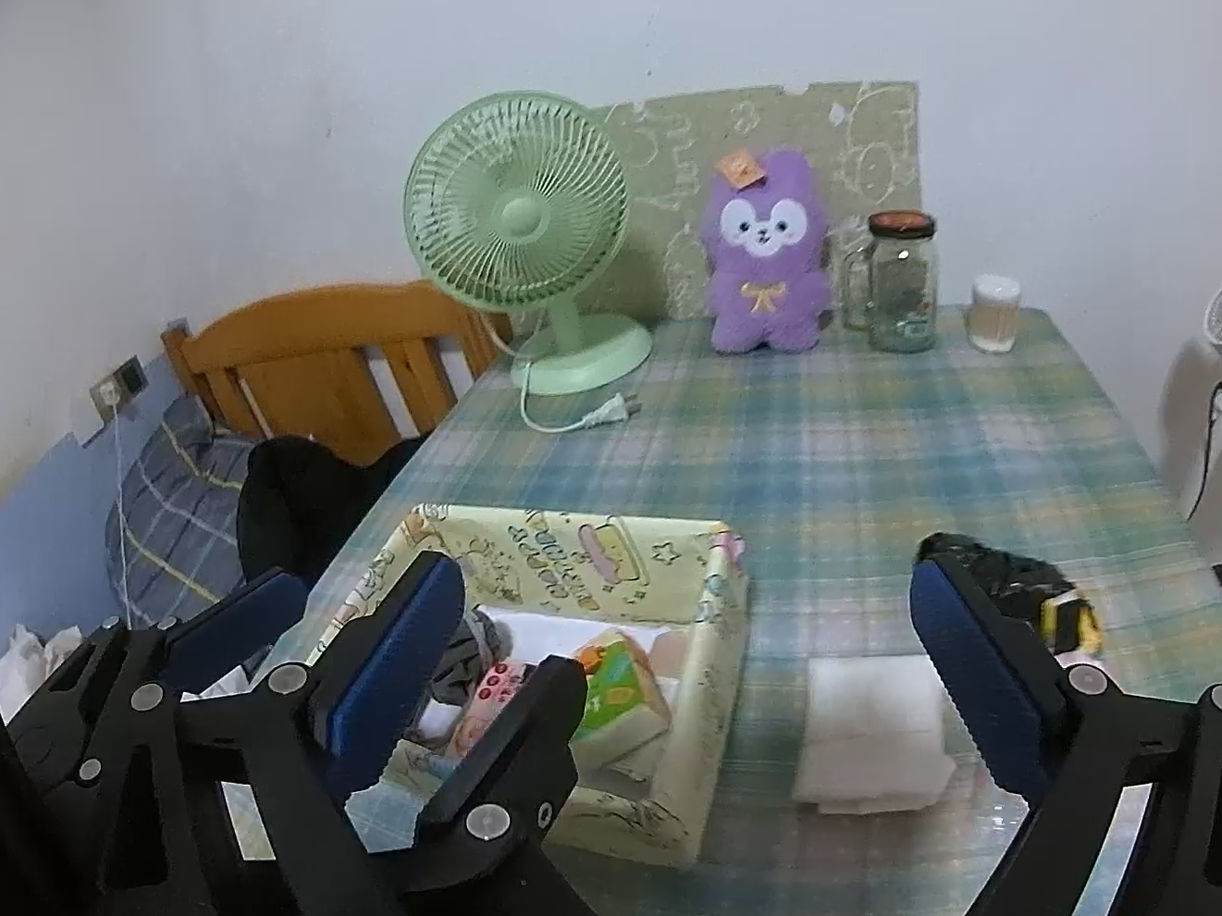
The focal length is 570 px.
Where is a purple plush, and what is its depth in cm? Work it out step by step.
Location: (770, 294)
Edges: (707, 253), (821, 247)
Size in pixels = sqrt((821 - 707)^2 + (253 - 247)^2) = 114 px
Physical size: about 12.5 cm
Depth = focal length * physical size / size in pixels = 570 * 12.5 / 114 = 62.5 cm
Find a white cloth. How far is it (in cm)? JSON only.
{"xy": [872, 733], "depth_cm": 23.3}
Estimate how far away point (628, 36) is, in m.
0.554
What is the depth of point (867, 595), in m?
0.337
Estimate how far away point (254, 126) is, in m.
0.654
